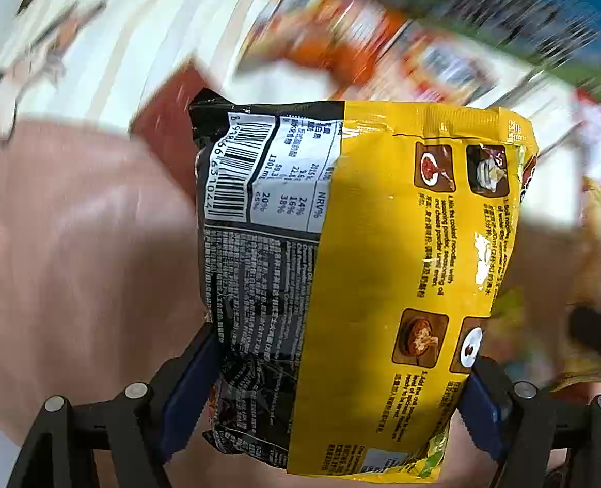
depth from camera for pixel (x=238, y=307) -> about 9.0 centimetres
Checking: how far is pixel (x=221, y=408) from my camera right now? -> about 9.8 centimetres
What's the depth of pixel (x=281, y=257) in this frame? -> about 8.5 centimetres
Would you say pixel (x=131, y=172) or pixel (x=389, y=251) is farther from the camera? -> pixel (x=131, y=172)
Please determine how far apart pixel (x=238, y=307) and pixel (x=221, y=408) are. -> about 4.1 centimetres
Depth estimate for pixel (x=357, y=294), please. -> about 8.0 centimetres
